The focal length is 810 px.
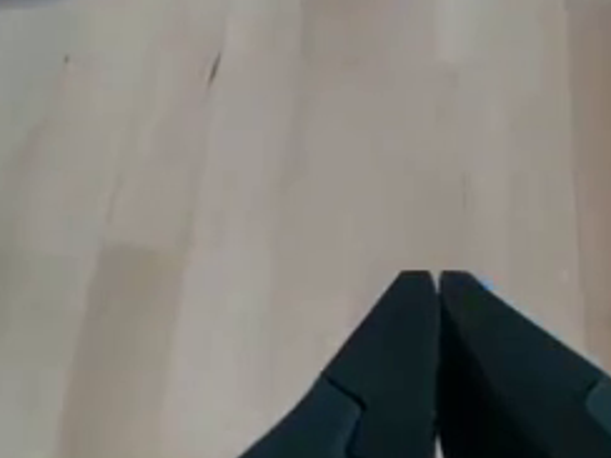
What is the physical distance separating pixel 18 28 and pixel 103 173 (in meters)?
0.11

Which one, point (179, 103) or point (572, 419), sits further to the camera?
point (179, 103)

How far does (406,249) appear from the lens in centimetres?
48.0

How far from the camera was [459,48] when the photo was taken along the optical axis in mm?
542

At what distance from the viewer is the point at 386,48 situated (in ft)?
1.75

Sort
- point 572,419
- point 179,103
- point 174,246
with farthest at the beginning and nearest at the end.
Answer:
point 179,103
point 174,246
point 572,419

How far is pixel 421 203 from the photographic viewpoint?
0.49 metres

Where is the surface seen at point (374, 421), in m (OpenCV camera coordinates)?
(0.006, 0.015, 0.065)

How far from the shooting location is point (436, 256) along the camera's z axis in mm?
481

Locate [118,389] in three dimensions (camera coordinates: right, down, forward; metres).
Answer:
(-0.096, 0.082, 0.425)

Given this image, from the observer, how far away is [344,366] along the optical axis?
0.248 ft

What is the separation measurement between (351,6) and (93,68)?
0.18 meters

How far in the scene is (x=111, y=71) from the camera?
0.49 m

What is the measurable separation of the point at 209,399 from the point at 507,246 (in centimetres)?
20.0

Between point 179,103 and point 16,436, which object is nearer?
point 16,436

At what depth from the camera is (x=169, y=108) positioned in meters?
0.49

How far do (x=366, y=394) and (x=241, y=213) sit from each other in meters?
0.41

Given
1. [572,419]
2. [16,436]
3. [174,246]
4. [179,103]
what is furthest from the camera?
[179,103]

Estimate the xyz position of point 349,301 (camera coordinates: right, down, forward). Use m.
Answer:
(0.025, 0.040, 0.462)

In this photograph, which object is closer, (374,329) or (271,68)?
(374,329)

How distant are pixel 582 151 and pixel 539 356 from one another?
48.2cm

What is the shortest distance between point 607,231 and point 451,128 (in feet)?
0.39

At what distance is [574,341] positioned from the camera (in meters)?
0.47
